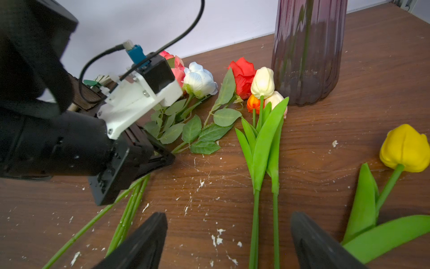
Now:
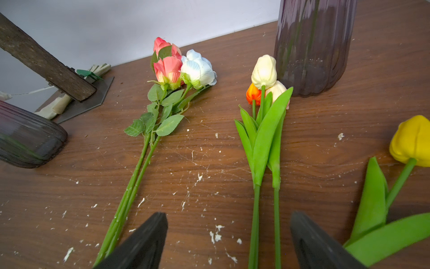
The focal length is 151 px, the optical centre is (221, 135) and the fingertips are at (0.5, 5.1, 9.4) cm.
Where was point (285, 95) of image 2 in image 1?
[282, 104]
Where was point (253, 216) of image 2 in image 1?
[253, 218]
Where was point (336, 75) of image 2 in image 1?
[329, 86]
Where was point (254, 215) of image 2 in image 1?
[254, 217]
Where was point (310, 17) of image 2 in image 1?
[303, 31]
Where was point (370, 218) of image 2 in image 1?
[361, 220]
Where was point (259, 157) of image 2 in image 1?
[258, 164]
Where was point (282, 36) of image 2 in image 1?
[278, 49]
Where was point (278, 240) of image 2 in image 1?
[276, 242]
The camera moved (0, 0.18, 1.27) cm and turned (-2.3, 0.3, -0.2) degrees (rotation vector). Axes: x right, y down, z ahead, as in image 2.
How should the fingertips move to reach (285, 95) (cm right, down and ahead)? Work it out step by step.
Match in image 1: (282, 104)
Lens distortion: small
Without the rotation = (282, 104) rotated by (2.3, -0.3, 0.2) degrees = (282, 98)
Disparity in x = 282 - 285 = -3 px, too small to triangulate
Estimated depth ~ 18.5 cm
Right of the camera ~ 7.9 cm
Down from the camera ~ -4.6 cm
Offset = (right, down, depth) - fingertips = (7.9, -4.6, 18.5) - (0.5, 5.1, 9.4) = (7.4, -9.7, 9.1) cm
Would the fingertips close on that exact spot? no
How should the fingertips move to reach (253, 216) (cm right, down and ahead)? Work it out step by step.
Match in image 1: (253, 218)
Lens distortion: small
Without the rotation = (253, 218) rotated by (2.3, -0.3, 0.2) degrees = (251, 210)
Disparity in y = 210 - 216 = -6 px, too small to triangulate
Estimated depth ~ 15.6 cm
Right of the camera ~ 3.4 cm
Down from the camera ~ 7.8 cm
Offset = (right, down, depth) - fingertips = (3.4, 7.8, 15.6) - (0.5, 5.1, 9.4) = (2.9, 2.7, 6.2) cm
Would the fingertips close on that exact spot? no
